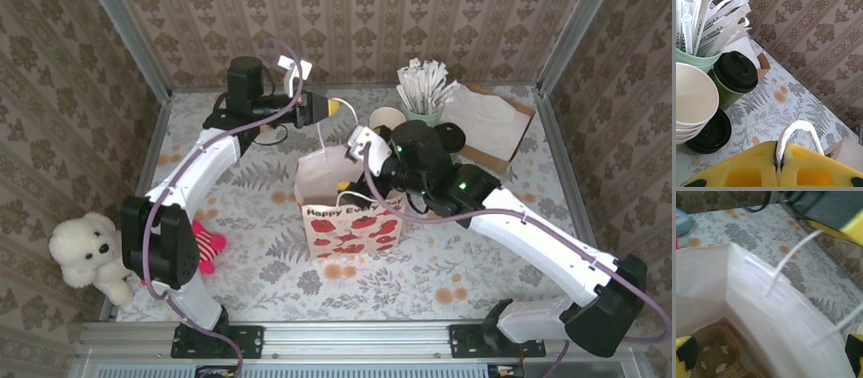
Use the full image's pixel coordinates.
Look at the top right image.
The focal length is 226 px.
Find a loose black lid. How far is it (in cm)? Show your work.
Location: (708, 131)
Endpoints: (697, 152), (729, 118)
Span in the image = √((729 - 697)² + (152 - 118)²) = 47 px
True span ≈ 8.3 cm
Distance from the camera = focal length × true span / span in the image = 226 × 8.3 / 47 = 39.9 cm
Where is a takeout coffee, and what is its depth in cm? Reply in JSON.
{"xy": [736, 75], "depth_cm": 39.0}
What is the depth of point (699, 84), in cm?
30.0
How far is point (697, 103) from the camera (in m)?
0.296
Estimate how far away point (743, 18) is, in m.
0.361
